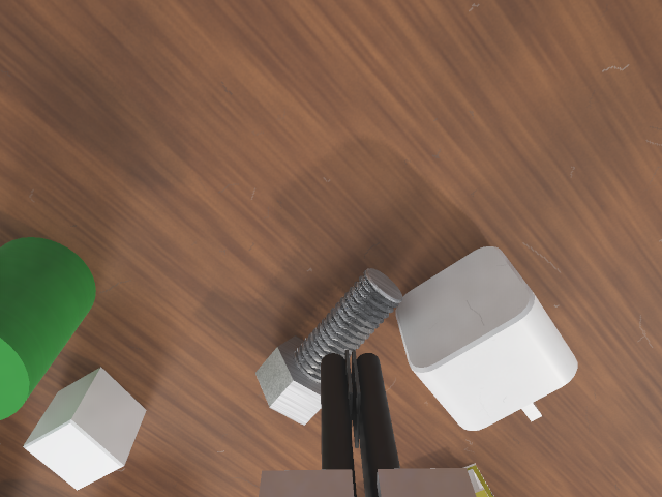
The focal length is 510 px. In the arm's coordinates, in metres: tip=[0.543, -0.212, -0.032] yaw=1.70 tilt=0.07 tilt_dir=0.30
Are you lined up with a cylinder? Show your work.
Cylinder: at (37, 312)
Where the gripper would land: (340, 284)
Offset right in the image ≈ -0.087 m
Offset up in the image ≈ 0.011 m, ignoring height (the point only appears below the landing spot because of the viewpoint)
Image right, in the arm's axes = (cos(yaw), sin(yaw)) = (cos(1.70), sin(1.70)) = (-0.129, 0.992)
Image up, in the arm's axes = (-sin(yaw), cos(yaw)) = (-0.992, -0.129)
Move = offset right · image right + offset up · image up = -0.087 · (-0.129, 0.992) + 0.011 · (-0.992, -0.129) = (0.000, -0.088) m
Target = tip + move = (0.543, -0.212) + (0.000, -0.088) = (0.543, -0.300) m
Length of the move = √(0.000² + (-0.088)²) = 0.088 m
Lined up (within 0.02 m)? 0.088 ≥ 0.02, so no
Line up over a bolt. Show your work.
Bolt: at (336, 333)
Where the gripper would land: (340, 284)
Offset right in the image ≈ -0.002 m
Offset up in the image ≈ -0.008 m
Image right, in the arm's axes = (cos(yaw), sin(yaw)) = (cos(1.70), sin(1.70)) = (-0.129, 0.992)
Image up, in the arm's axes = (-sin(yaw), cos(yaw)) = (-0.992, -0.129)
Move = offset right · image right + offset up · image up = -0.002 · (-0.129, 0.992) + (-0.008) · (-0.992, -0.129) = (0.008, -0.001) m
Target = tip + move = (0.543, -0.212) + (0.008, -0.001) = (0.551, -0.213) m
Length of the move = √(0.008² + (-0.001)²) = 0.008 m
Lined up already (within 0.02 m)? 0.008 < 0.02, so yes
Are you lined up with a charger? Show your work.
Charger: at (483, 341)
Where the gripper would land: (340, 284)
Offset right in the image ≈ 0.037 m
Offset up in the image ≈ 0.006 m, ignoring height (the point only appears below the landing spot because of the viewpoint)
Image right, in the arm's axes = (cos(yaw), sin(yaw)) = (cos(1.70), sin(1.70)) = (-0.129, 0.992)
Image up, in the arm's axes = (-sin(yaw), cos(yaw)) = (-0.992, -0.129)
Move = offset right · image right + offset up · image up = 0.037 · (-0.129, 0.992) + 0.006 · (-0.992, -0.129) = (-0.011, 0.036) m
Target = tip + move = (0.543, -0.212) + (-0.011, 0.036) = (0.532, -0.176) m
Length of the move = √((-0.011)² + 0.036²) = 0.038 m
Lined up (within 0.02 m)? 0.038 ≥ 0.02, so no
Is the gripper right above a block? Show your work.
Block: at (87, 430)
Where the gripper would land: (340, 284)
Offset right in the image ≈ -0.086 m
Offset up in the image ≈ -0.039 m
Image right, in the arm's axes = (cos(yaw), sin(yaw)) = (cos(1.70), sin(1.70)) = (-0.129, 0.992)
Image up, in the arm's axes = (-sin(yaw), cos(yaw)) = (-0.992, -0.129)
Move = offset right · image right + offset up · image up = -0.086 · (-0.129, 0.992) + (-0.039) · (-0.992, -0.129) = (0.050, -0.080) m
Target = tip + move = (0.543, -0.212) + (0.050, -0.080) = (0.593, -0.292) m
Length of the move = √(0.050² + (-0.080)²) = 0.094 m
Lined up (within 0.02 m)? 0.094 ≥ 0.02, so no
